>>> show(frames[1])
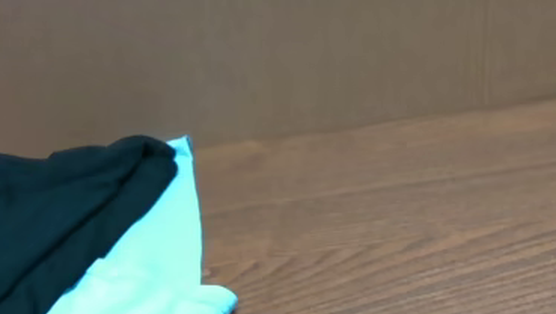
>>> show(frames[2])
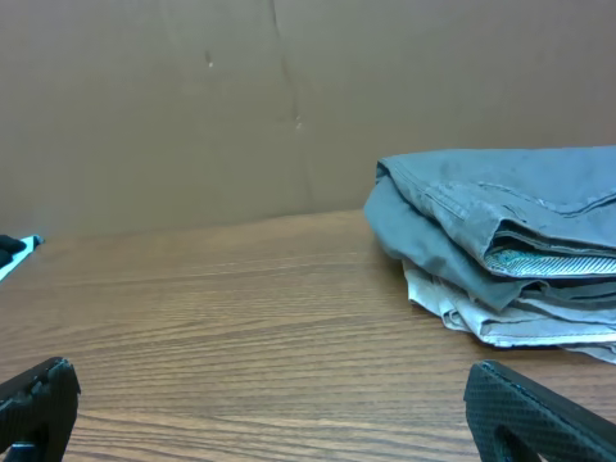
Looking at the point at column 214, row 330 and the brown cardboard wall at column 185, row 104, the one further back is the brown cardboard wall at column 185, row 104.
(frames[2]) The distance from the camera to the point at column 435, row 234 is 36 cm.
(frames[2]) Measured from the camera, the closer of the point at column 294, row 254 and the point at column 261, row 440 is the point at column 261, row 440.
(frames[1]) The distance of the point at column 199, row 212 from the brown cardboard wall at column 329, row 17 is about 26 cm.
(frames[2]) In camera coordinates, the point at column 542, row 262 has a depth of 30 cm.
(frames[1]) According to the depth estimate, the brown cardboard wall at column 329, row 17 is 56 cm from the camera.
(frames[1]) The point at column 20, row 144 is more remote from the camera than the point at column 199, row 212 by 15 cm.
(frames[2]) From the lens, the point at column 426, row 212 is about 38 cm away.
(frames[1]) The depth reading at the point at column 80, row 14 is 57 cm.
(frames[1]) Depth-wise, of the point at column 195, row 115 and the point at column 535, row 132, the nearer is the point at column 535, row 132.
